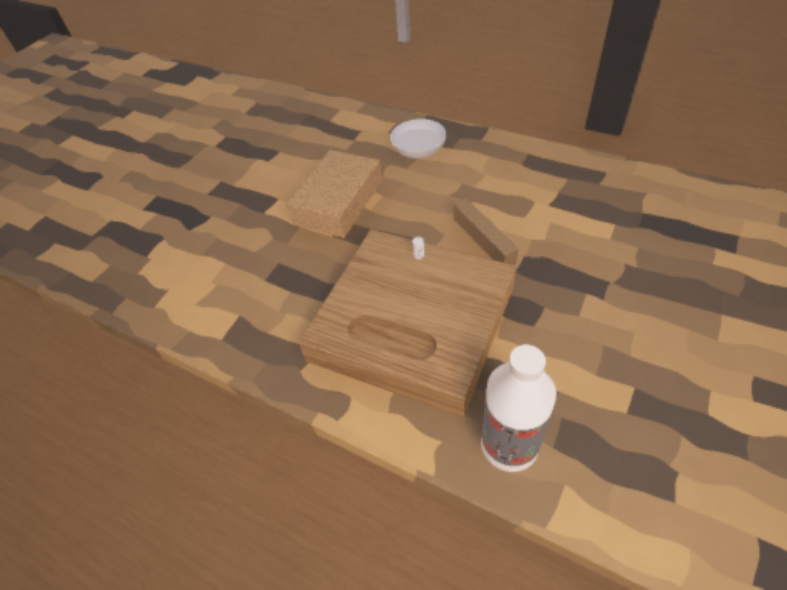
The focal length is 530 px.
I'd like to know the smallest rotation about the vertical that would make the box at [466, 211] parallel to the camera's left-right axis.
About 61 degrees.
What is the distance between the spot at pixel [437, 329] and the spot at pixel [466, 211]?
About 231 millimeters.
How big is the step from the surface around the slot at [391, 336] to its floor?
About 16 millimeters.
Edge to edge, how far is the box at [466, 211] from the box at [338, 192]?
About 147 millimeters.
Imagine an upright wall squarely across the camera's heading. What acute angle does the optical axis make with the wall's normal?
About 51 degrees.
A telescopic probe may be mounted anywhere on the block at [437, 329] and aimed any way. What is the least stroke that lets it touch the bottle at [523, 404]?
About 28 millimeters.
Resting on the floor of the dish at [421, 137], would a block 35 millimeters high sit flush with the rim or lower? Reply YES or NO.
NO.
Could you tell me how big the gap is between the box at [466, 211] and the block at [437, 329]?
About 26 millimeters.
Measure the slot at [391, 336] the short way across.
About 41 millimeters.
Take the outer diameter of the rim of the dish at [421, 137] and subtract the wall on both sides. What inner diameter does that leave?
About 97 millimeters.
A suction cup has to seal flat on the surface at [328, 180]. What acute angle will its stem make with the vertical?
About 0 degrees.
